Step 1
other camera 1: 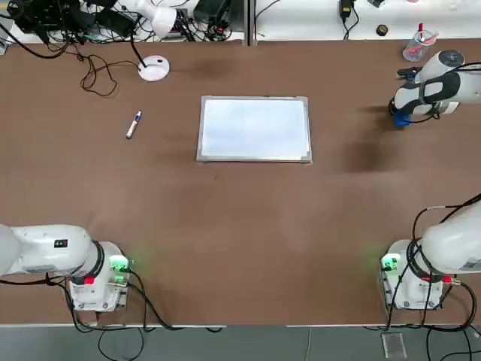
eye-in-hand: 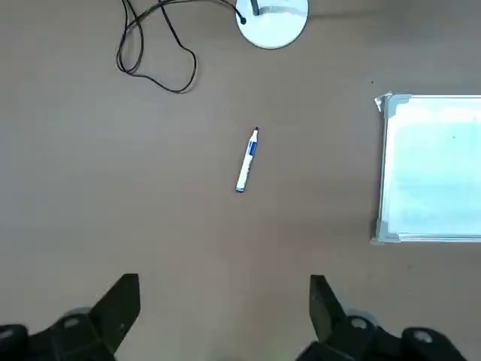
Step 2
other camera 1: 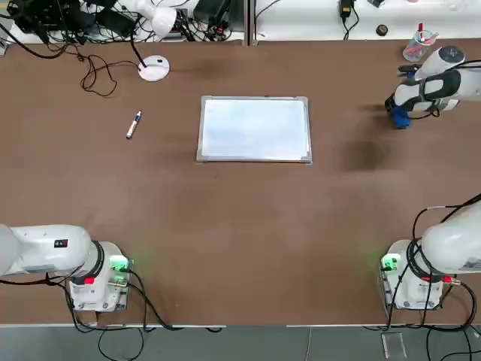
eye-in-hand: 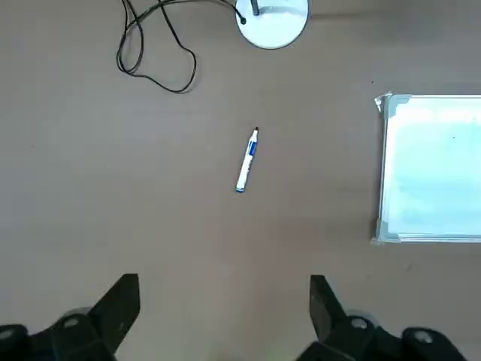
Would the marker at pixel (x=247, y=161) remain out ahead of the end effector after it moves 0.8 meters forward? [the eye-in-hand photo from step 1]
no
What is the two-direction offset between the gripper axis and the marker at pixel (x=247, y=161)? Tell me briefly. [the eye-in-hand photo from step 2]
Roughly 0.01 meters right and 0.04 meters up.
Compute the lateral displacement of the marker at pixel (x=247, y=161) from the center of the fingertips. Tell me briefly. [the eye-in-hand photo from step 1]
0.01 meters right, more or less.
